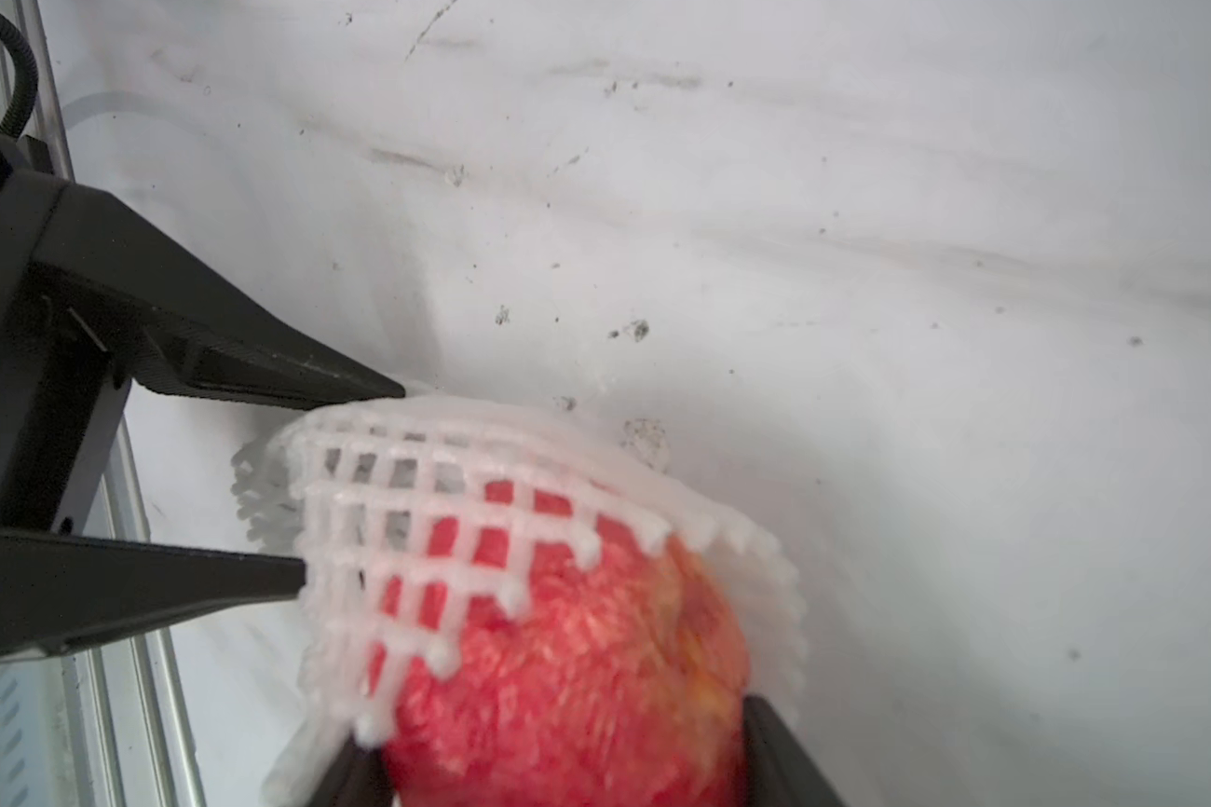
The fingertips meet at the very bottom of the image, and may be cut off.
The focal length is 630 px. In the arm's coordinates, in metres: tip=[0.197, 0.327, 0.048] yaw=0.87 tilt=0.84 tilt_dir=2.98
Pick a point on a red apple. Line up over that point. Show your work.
Red apple: pixel (558, 772)
Where the gripper would land: (566, 746)
Gap right in the image ~ 0.010 m
Gap up in the image ~ 0.003 m
Image right, in the arm's axes = (cos(yaw), sin(yaw)) = (cos(0.87), sin(0.87)) = (0.645, 0.764)
Image up, in the arm's axes = (-sin(yaw), cos(yaw)) = (-0.764, 0.645)
Move = gap right * image right + gap up * image up = 0.010 * (0.645, 0.764) + 0.003 * (-0.764, 0.645) = (0.004, 0.010) m
Goal = tip + move = (0.197, 0.327) + (0.004, 0.010) = (0.201, 0.337) m
Distance to move = sqrt(0.004**2 + 0.010**2) = 0.011 m
Already lined up (within 0.02 m)? 0.011 < 0.02, so yes
